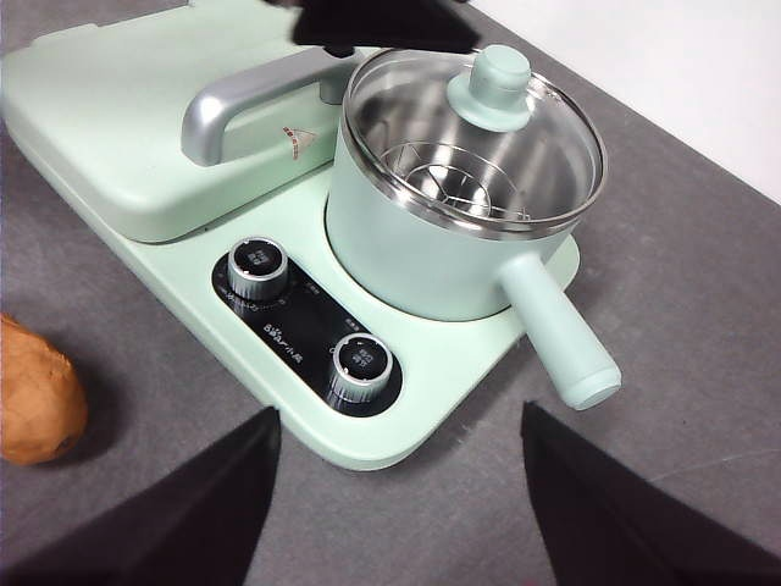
1. Along the tool's pointing axis, how far past the tip is the potato located at (44, 402)? (Unit: cm)
13.1
2. What's the forward offset of the pot located at (470, 165) from the fingertips along the tool axis? (Unit: cm)
27.9
3. how far r the fingers from the lid located at (419, 121)
(Unit: cm)
27.9
4. Check the distance from my fingertips to the chrome handle located at (242, 90). (Unit: cm)
26.1
5. Left or right of the claw is the potato located at (44, 402)?
left
